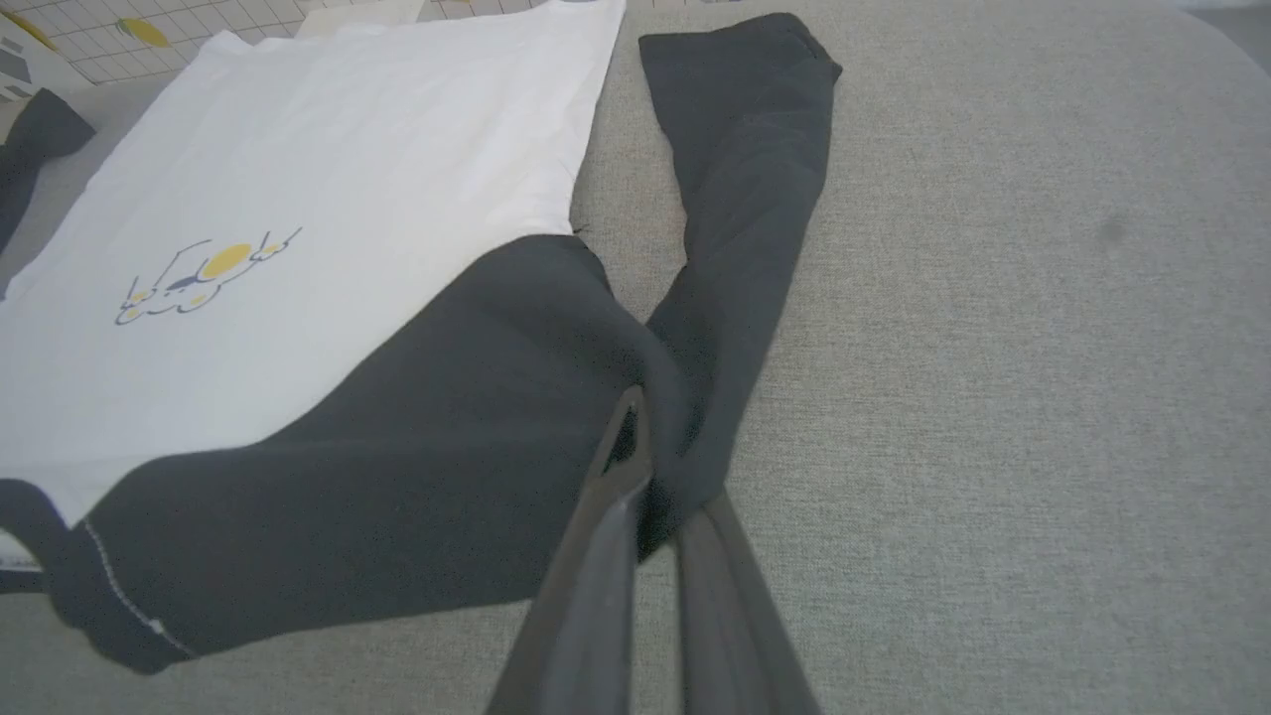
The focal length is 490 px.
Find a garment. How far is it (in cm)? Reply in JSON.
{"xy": [385, 514], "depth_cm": 17.6}
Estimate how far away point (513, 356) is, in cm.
19.2
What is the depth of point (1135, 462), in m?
0.164
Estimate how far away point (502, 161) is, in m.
0.256
